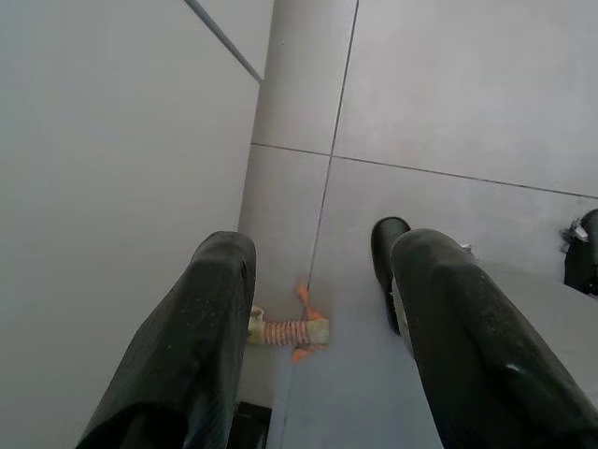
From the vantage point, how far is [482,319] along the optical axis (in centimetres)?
6.4

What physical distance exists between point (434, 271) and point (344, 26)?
0.621m

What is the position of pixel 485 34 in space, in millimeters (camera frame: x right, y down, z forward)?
(281, -291, 577)

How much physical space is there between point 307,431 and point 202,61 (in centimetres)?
61.1

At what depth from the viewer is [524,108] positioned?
0.581 meters

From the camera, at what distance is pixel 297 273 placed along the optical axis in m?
0.656

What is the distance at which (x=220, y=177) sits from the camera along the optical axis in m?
0.470

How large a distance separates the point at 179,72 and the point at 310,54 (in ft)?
1.130

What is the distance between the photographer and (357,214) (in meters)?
0.637

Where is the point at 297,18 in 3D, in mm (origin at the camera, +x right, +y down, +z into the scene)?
(-4, -334, 614)

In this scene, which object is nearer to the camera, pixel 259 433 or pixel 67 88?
pixel 67 88

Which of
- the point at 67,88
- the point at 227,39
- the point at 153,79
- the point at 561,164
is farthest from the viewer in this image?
the point at 561,164

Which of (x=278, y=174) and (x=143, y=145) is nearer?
(x=143, y=145)

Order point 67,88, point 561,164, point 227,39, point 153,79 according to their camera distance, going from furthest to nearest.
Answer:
1. point 561,164
2. point 227,39
3. point 153,79
4. point 67,88

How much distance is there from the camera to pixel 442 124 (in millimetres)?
602

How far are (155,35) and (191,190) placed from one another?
0.153 meters

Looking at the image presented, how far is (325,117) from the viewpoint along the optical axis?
2.056 feet

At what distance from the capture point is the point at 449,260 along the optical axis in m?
0.080

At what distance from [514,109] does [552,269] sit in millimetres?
258

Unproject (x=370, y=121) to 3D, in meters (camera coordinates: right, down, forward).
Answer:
(0.113, -0.168, 0.618)

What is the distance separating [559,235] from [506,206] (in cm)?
9.2

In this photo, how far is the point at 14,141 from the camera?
0.629 feet

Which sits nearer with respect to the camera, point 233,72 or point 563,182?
point 233,72
